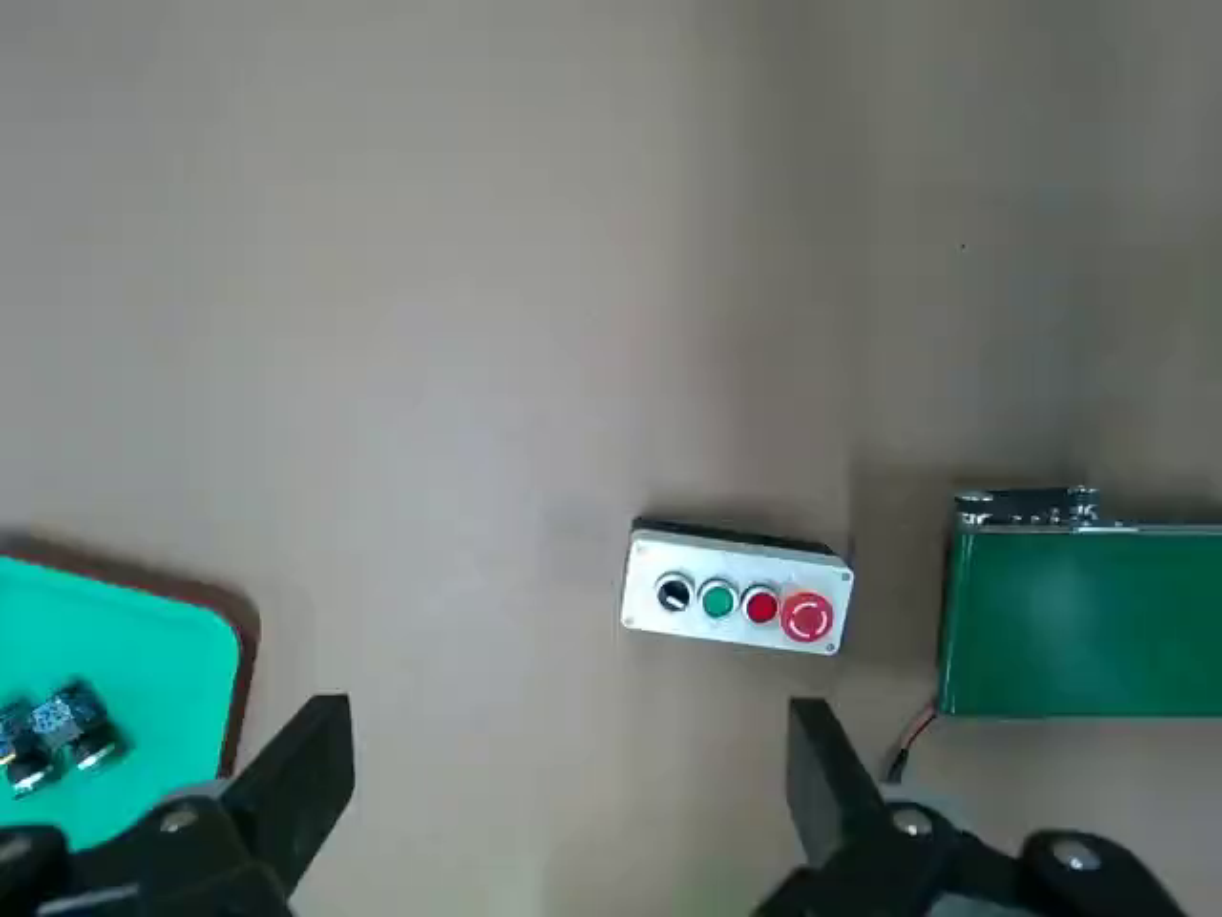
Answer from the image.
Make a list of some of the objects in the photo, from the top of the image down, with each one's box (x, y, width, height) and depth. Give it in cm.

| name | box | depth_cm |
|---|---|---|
| green rectangular box | [938, 489, 284, 229] | 56.7 |
| push button control box | [621, 520, 232, 135] | 55.9 |
| teal tray | [0, 556, 244, 292] | 64.0 |
| small black cylindrical part | [69, 720, 53, 50] | 63.0 |
| small black cylindrical part | [6, 741, 47, 56] | 62.6 |

